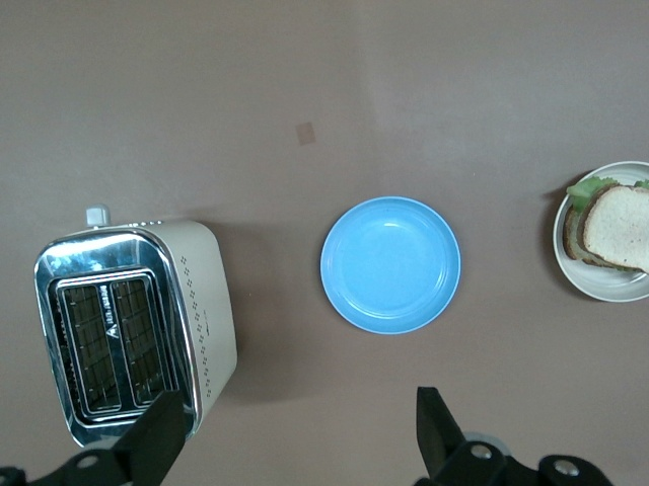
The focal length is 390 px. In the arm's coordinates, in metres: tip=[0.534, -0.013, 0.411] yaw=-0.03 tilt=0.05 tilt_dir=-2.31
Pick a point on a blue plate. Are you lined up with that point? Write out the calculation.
Blue plate: at (390, 252)
Where the gripper would land: (330, 255)
Offset right in the picture ≈ 0.088 m
Offset up in the picture ≈ 0.002 m
Picture right, in the arm's axes = (cos(yaw), sin(yaw)) = (cos(-0.03), sin(-0.03)) = (1.000, -0.030)
Picture up, in the arm's axes = (-sin(yaw), cos(yaw)) = (0.030, 1.000)
Move = offset right × picture right + offset up × picture up = 0.088 × (1.000, -0.030) + 0.002 × (0.030, 1.000) = (0.088, -0.001) m
Goal = tip + move = (0.534, -0.013) + (0.088, -0.001) = (0.622, -0.014) m
Length of the move = √(0.088² + (-0.001)²) = 0.088 m
Lined up (within 0.02 m)? 0.088 ≥ 0.02, so no
